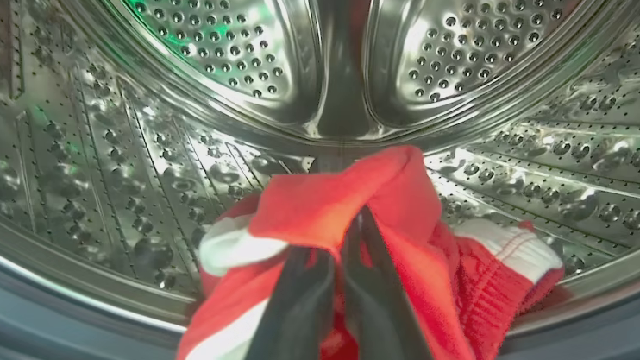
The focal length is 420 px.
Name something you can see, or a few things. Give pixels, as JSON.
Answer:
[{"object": "red clothes", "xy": [458, 276]}]

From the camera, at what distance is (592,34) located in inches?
12.14

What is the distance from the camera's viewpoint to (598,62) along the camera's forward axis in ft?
1.015

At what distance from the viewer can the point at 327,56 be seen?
0.393 metres

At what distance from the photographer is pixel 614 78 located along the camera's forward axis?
29.3 centimetres

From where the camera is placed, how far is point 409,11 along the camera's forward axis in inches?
14.70

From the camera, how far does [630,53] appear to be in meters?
0.286

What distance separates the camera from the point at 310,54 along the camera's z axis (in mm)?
393

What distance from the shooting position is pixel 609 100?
0.291 meters
